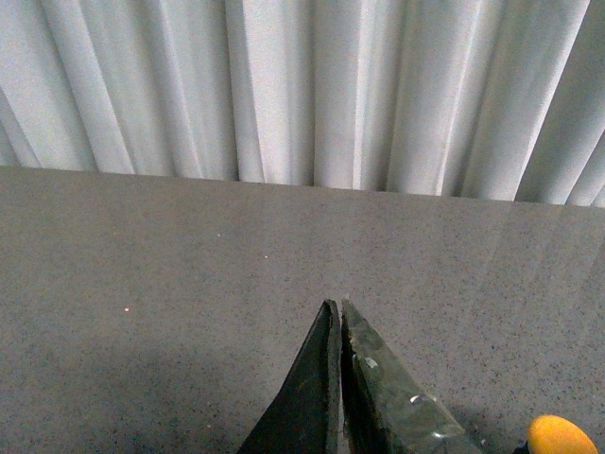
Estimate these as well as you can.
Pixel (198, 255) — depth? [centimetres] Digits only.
50.1
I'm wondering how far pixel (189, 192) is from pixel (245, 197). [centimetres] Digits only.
10.2
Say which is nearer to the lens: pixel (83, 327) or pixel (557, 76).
pixel (83, 327)
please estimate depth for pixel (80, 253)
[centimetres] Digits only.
50.7
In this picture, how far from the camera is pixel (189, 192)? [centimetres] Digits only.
66.3
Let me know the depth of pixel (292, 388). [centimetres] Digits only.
6.7
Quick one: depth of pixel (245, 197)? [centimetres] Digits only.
65.0
